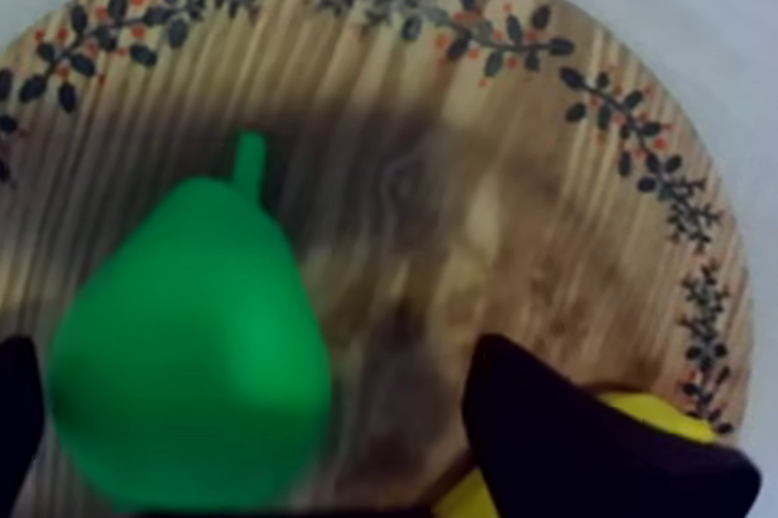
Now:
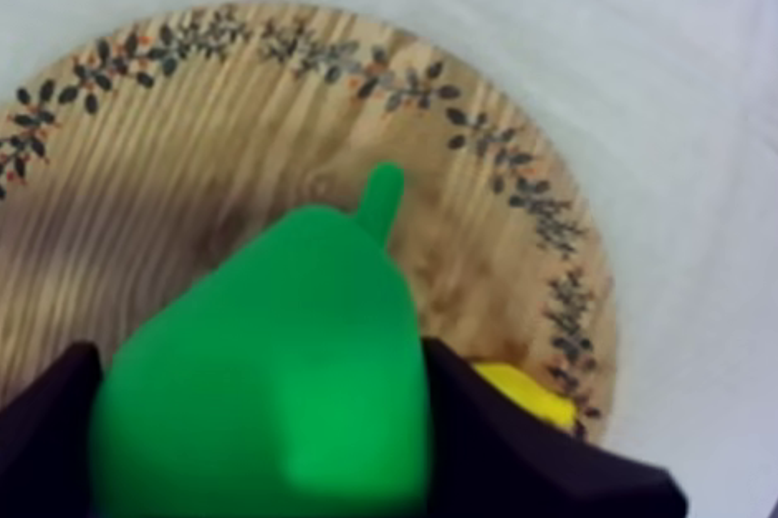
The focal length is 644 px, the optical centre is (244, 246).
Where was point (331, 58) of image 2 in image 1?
[407, 6]
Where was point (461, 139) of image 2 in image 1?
[580, 109]
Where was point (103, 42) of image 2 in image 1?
[76, 6]
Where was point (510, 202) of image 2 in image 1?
[640, 187]
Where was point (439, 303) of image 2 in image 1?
[558, 323]
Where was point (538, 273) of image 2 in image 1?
[672, 273]
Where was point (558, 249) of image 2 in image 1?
[692, 239]
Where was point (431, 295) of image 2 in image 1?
[549, 314]
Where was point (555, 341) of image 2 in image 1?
[688, 352]
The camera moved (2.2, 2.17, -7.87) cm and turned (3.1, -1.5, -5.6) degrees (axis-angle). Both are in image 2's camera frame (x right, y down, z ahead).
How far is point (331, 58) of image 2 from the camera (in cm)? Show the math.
In image 1: (407, 6)
Lens distortion: too large to triangulate
Estimated depth ≈ 25.2 cm
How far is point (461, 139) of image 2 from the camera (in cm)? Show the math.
In image 1: (580, 109)
Lens distortion: too large to triangulate
Estimated depth ≈ 25.4 cm
